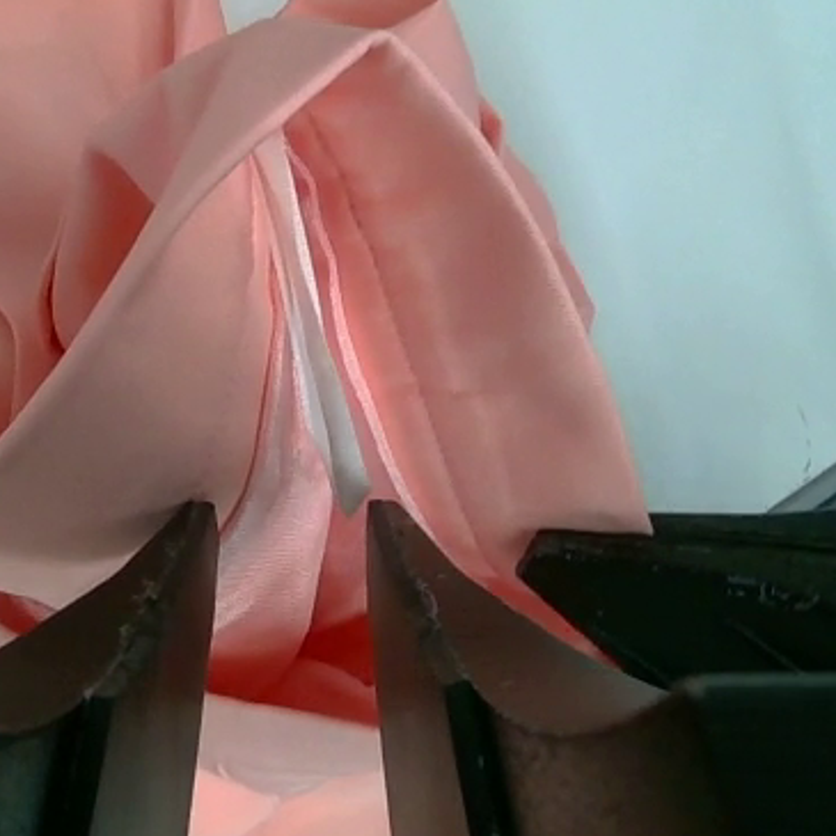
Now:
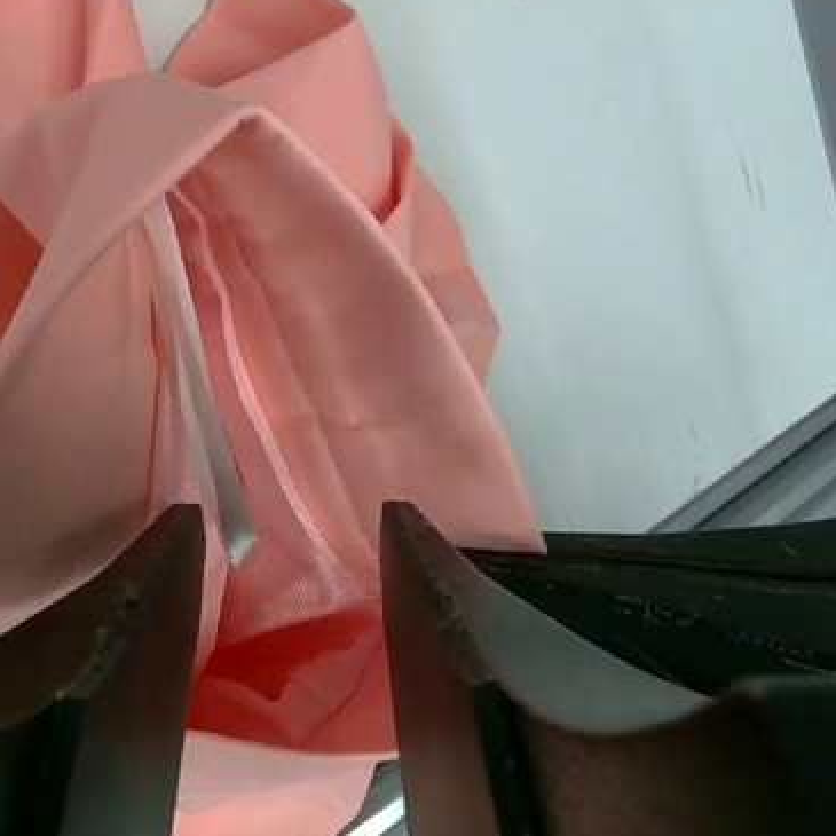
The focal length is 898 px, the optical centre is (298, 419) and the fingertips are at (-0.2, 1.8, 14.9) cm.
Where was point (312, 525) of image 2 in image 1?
[410, 499]
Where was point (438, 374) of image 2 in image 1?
[549, 329]
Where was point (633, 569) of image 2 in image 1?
[747, 550]
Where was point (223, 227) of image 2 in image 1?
[335, 185]
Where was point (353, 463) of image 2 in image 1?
[454, 435]
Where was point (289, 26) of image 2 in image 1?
[376, 8]
